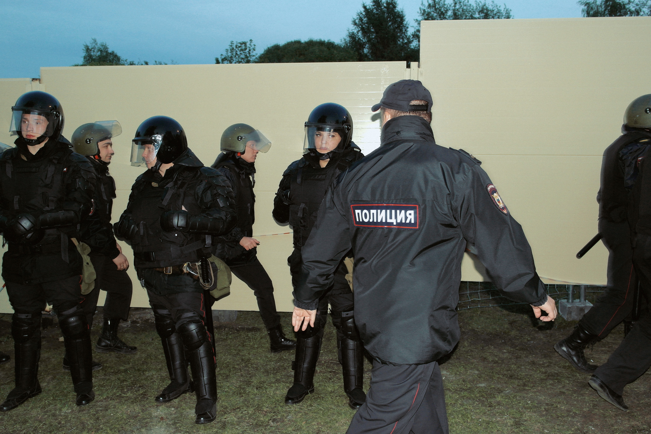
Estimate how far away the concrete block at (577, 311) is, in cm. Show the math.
Endpoints: (558, 306), (592, 306)
Actual span: about 36.7 cm
Span in the image = 592 - 558 = 34 px
Focal length: about 490 px
Depth = focal length * actual span / span in the image = 490 * 36.7 / 34 = 528.9 cm
